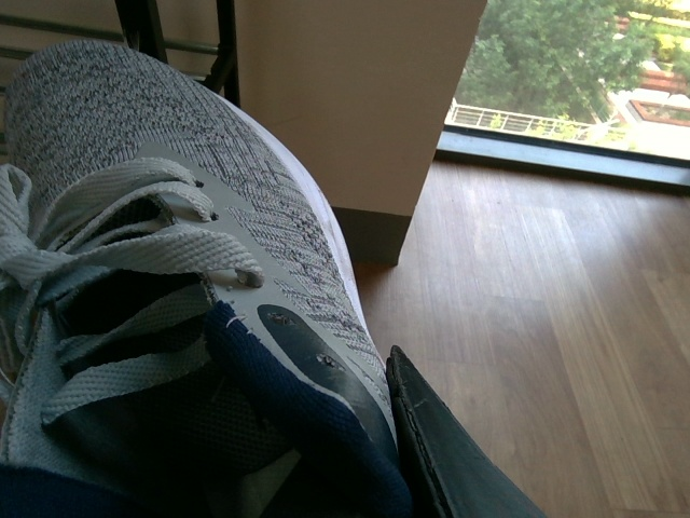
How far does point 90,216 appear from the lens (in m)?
0.100

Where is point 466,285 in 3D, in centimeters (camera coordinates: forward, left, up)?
(75.0, -21.1, -3.7)

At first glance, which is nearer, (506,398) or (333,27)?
(333,27)

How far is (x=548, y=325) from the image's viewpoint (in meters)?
0.720

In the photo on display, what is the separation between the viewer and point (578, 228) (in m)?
0.914

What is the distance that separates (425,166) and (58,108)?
1.525ft

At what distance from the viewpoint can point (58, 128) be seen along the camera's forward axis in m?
0.135

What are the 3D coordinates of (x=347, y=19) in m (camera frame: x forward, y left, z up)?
(0.418, -0.003, 0.239)

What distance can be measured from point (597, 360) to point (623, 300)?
172 millimetres

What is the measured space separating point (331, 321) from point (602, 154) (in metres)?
1.235

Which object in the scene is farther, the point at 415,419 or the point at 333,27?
the point at 333,27

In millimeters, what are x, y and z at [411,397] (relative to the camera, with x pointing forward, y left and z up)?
(77, -12, -24)

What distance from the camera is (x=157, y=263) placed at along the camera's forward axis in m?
0.079

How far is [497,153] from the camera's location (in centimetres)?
101.7

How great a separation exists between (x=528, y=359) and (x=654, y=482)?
218mm

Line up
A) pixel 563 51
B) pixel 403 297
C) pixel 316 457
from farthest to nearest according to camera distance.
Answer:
pixel 563 51, pixel 403 297, pixel 316 457

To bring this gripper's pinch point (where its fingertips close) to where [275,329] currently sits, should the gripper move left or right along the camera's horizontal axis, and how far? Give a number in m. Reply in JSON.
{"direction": "left", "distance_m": 0.020}

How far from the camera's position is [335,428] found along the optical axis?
0.060 m

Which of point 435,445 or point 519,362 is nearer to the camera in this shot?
point 435,445

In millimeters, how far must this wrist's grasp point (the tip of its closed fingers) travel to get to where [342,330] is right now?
13

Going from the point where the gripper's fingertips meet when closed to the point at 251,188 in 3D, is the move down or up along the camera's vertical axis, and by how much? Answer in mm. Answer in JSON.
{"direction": "up", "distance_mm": 45}

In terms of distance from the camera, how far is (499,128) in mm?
1062

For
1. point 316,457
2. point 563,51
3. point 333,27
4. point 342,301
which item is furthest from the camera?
point 563,51

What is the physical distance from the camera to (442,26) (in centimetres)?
42.2

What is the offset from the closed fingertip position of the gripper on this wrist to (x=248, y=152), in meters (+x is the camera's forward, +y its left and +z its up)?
(0.039, 0.039, 0.059)

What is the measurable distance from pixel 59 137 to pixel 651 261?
1.038m
